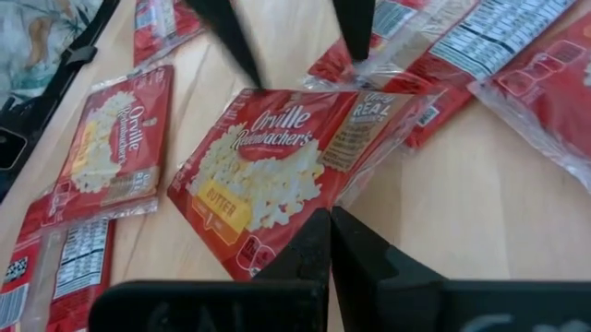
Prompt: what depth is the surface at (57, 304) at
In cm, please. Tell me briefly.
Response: Seen from the camera, the surface at (57, 304) lies at a depth of 20.8 centimetres.

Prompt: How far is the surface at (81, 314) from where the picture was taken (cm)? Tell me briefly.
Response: The distance from the camera to the surface at (81, 314) is 19.7 centimetres.

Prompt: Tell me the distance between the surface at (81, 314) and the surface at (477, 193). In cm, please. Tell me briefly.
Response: As the crow flies, the surface at (81, 314) to the surface at (477, 193) is 25.4 centimetres.

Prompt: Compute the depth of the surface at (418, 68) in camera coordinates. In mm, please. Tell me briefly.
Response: Seen from the camera, the surface at (418, 68) lies at a depth of 180 millimetres.

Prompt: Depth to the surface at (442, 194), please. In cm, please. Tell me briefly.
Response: Looking through the camera, the surface at (442, 194) is about 15.4 centimetres away.

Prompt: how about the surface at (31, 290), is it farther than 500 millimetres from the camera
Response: nope

